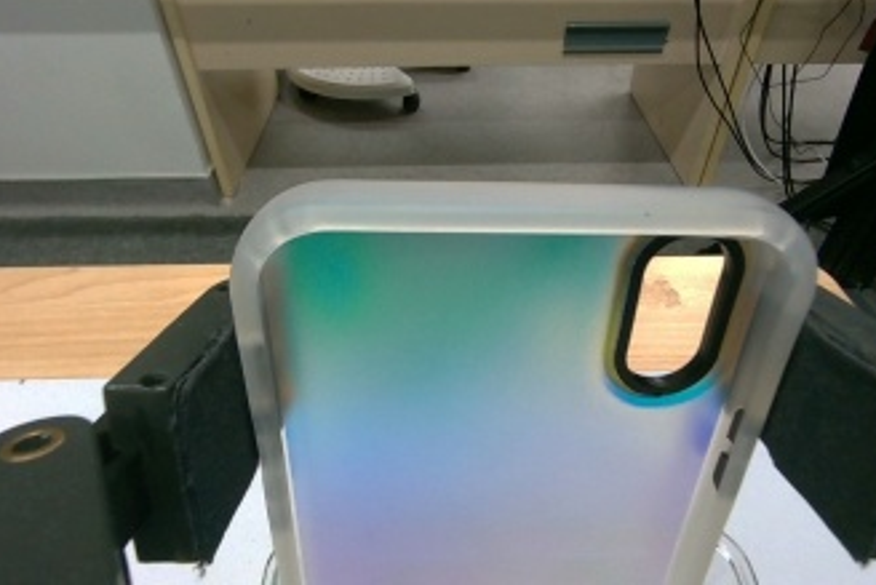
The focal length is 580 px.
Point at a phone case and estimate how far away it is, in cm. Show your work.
Location: (482, 460)
Opposite edges: (247, 383), (775, 383)
Size in the image = 775 − 247 = 528 px
Real size ≈ 7.0 cm
Distance from the camera = focal length × real size / size in the image = 580 × 7.0 / 528 = 7.7 cm
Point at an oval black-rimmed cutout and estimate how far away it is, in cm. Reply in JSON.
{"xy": [658, 383], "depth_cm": 8.1}
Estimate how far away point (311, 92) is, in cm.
189.5
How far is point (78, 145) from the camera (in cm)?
132.2
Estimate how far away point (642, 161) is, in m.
1.589
